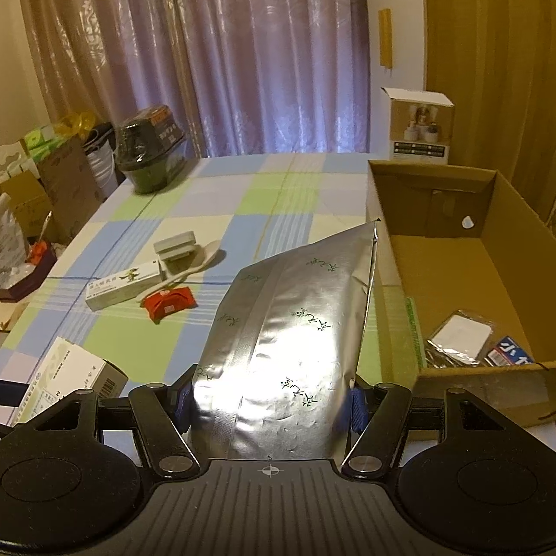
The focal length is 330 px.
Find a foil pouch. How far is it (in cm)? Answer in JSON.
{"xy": [274, 377], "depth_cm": 10.8}
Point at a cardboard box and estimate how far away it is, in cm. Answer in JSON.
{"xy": [418, 118], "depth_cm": 49.9}
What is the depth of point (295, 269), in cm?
13.7
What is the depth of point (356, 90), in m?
1.266
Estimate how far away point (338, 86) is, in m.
1.271
